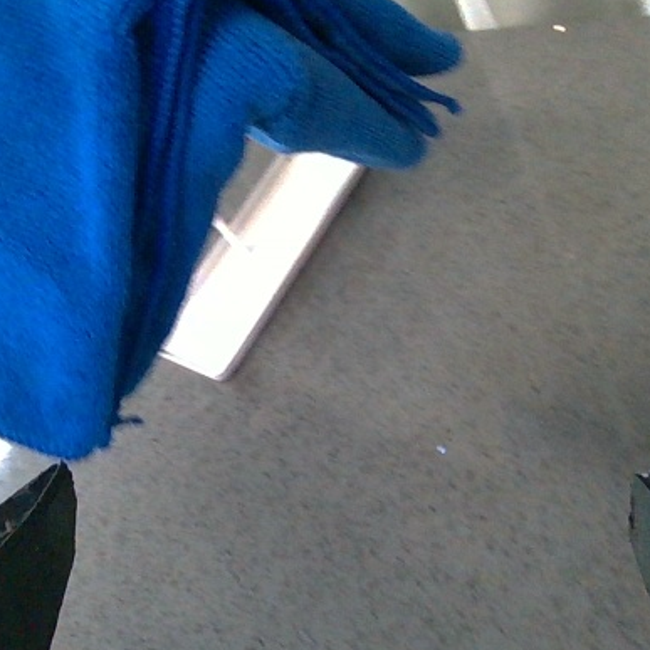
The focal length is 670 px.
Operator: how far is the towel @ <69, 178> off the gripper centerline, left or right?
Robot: I need to move sideways to line up with the towel @ <69, 178>, and the move is 0.06 m left.
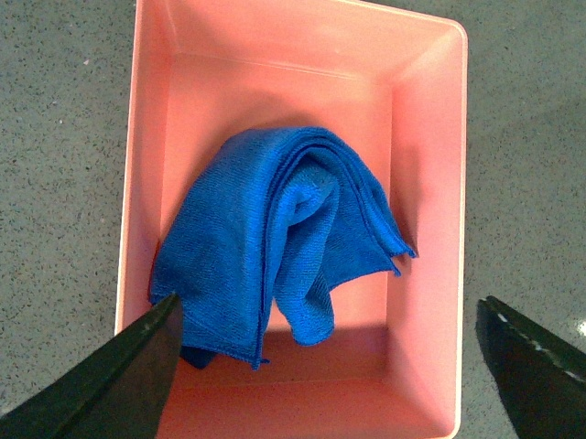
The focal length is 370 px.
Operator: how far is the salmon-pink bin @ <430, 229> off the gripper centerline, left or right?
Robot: I need to move sideways to line up with the salmon-pink bin @ <430, 229>, and the move is 0.11 m right.
